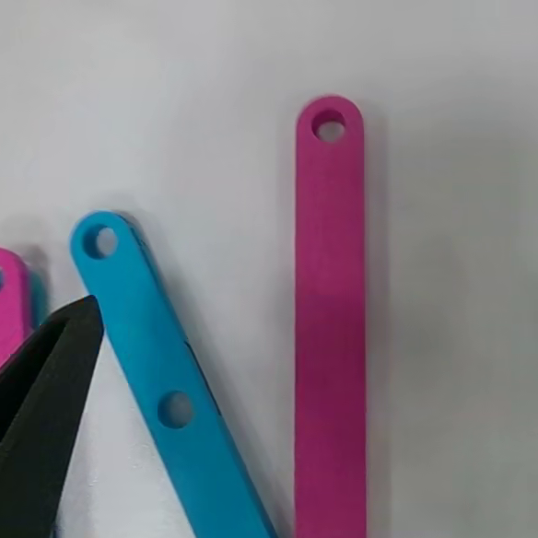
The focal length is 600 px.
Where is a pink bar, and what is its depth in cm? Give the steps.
Position in the image: (331, 159)
Endpoints: (296, 349), (365, 349)
Apparent size = 365 - 296 = 69 px
Actual size ≈ 1.7 cm
Distance from the camera = focal length * actual size / apparent size = 600 * 1.7 / 69 = 14.8 cm
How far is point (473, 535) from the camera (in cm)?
14.6
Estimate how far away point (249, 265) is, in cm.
16.4
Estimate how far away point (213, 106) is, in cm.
17.1
